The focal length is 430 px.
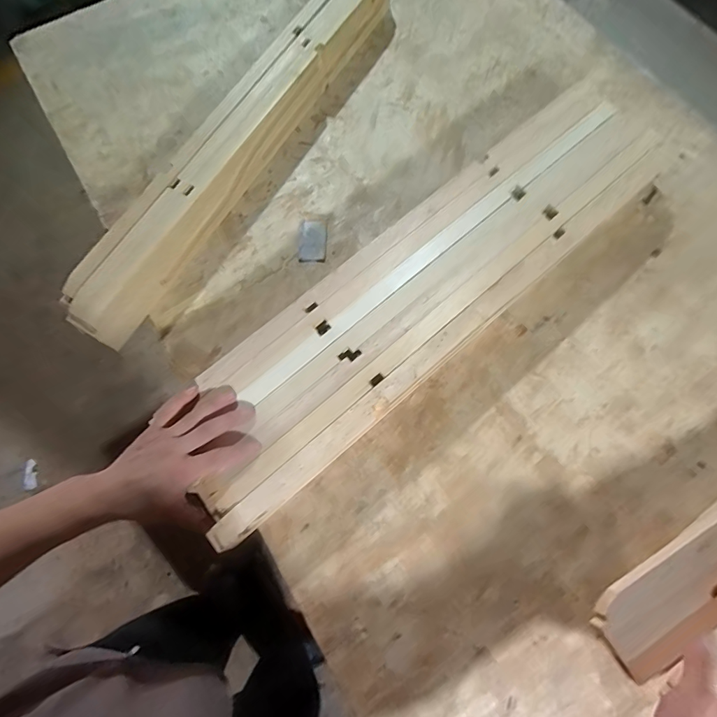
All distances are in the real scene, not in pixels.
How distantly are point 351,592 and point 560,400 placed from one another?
370 millimetres

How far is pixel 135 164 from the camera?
2.503 feet

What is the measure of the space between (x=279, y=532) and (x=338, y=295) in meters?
0.312

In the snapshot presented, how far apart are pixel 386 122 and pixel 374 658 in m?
0.812

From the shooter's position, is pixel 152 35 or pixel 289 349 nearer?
pixel 289 349

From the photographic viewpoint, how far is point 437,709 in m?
0.474

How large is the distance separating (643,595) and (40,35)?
137.7 cm

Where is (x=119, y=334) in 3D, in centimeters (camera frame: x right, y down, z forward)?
(-34.5, -3.5, 61.6)

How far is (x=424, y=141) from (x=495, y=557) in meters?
0.661

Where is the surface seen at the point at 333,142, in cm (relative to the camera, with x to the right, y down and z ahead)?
(-4.4, -38.3, 75.9)

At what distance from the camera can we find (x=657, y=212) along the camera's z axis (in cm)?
68.2

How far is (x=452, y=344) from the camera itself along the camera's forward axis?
1.751ft

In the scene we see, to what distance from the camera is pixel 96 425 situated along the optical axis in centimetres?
150.9

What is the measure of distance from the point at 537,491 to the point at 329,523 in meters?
0.268

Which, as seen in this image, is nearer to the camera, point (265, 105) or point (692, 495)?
point (692, 495)

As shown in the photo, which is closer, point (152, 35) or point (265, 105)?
point (265, 105)

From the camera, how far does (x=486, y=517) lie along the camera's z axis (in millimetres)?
537

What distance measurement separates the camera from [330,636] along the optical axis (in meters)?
0.500

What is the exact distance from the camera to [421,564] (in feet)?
1.714

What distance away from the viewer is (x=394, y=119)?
0.765m

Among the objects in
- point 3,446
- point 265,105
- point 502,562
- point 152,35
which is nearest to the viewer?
point 502,562

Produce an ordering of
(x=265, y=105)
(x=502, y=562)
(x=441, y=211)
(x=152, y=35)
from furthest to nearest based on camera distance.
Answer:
(x=152, y=35) → (x=265, y=105) → (x=441, y=211) → (x=502, y=562)

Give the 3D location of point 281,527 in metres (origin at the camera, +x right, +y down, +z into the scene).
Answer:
(-0.098, 0.214, 0.543)
